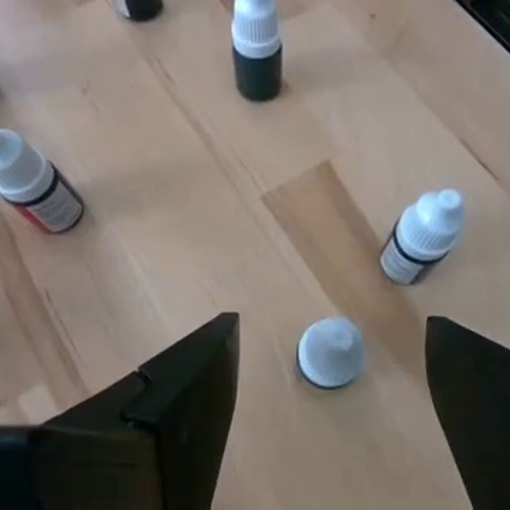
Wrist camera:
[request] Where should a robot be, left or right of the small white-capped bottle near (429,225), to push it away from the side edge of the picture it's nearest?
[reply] right
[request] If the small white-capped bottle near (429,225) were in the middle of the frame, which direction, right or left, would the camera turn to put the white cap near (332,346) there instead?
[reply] left
